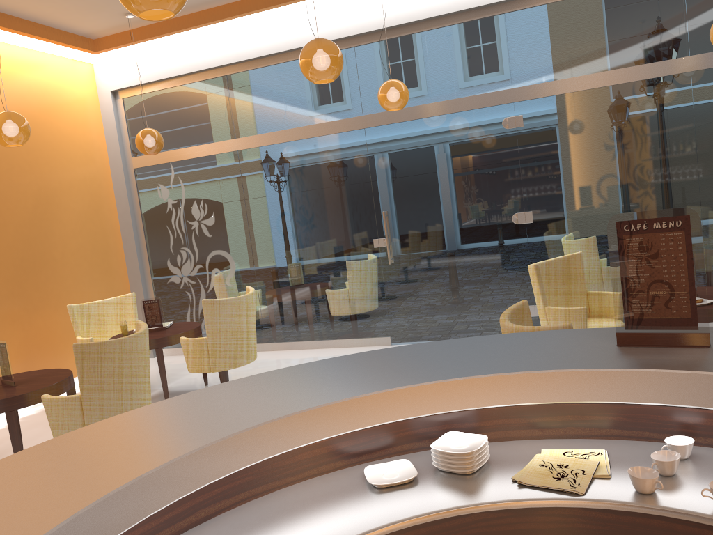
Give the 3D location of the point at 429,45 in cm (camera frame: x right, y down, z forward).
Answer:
(78, -237, 659)

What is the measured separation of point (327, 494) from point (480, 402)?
52 cm

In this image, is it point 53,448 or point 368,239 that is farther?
point 368,239

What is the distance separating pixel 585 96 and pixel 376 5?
7.86 feet

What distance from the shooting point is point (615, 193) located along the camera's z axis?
20.3ft

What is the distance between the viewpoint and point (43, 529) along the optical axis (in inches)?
46.8

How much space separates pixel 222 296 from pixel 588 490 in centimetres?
663

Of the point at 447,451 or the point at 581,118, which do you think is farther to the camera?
the point at 581,118

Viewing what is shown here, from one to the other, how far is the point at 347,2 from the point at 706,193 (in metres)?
4.16

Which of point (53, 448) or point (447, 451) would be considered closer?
point (53, 448)

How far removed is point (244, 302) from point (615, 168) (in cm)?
387

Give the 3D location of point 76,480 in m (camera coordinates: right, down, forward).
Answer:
(-0.64, 0.49, 1.42)

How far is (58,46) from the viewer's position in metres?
7.03

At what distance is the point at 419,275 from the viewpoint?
22.9ft

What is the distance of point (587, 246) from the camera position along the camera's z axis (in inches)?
250

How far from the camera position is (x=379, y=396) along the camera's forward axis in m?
1.79

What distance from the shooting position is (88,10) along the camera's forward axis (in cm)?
638

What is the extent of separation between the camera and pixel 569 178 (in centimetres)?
632

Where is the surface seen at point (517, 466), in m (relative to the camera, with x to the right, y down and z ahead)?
(0.48, 0.59, 1.82)

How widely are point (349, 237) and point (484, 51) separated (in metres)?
2.47

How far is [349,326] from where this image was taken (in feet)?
24.0

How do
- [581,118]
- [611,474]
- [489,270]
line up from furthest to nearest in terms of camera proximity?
1. [489,270]
2. [581,118]
3. [611,474]

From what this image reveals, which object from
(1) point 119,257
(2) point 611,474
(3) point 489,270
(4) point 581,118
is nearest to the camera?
(2) point 611,474
